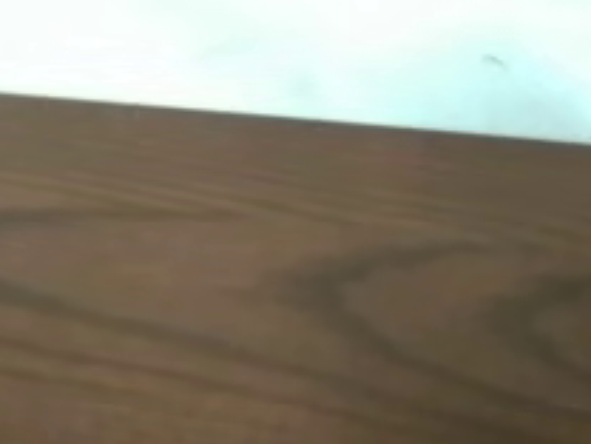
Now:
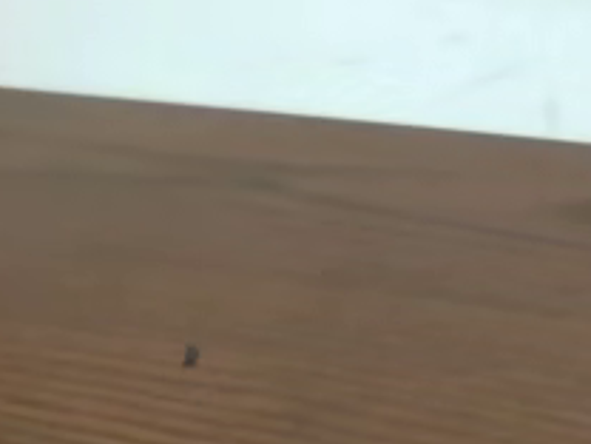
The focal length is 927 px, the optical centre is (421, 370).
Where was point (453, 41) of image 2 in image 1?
[144, 9]
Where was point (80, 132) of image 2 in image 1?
out of view
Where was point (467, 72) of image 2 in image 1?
[178, 45]
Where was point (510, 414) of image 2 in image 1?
out of view
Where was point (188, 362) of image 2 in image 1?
out of view
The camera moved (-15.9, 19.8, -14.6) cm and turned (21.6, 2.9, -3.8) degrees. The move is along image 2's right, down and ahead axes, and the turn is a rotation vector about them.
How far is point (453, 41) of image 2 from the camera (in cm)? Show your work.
Match in image 1: (144, 9)
Lens distortion: small
With the camera's turn undone = (144, 9) rotated by (-21.6, -2.9, 3.8) degrees = (126, 355)
Parallax in x = 126 − 453 = -327 px
Pixels from centre = 126 − 421 = -295 px
Depth = (focal length × move right − pixels from centre × move ahead) / parallax = (927 × (-15.9) − (-295) × (-14.6)) / (-327) = (-14739.3 − 4307) / (-327) = -19046.3 / (-327) = 58.2 cm
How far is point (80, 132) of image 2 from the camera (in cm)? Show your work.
Match in image 1: out of view, so can't triangulate
Estimated depth ≈ 60.2 cm
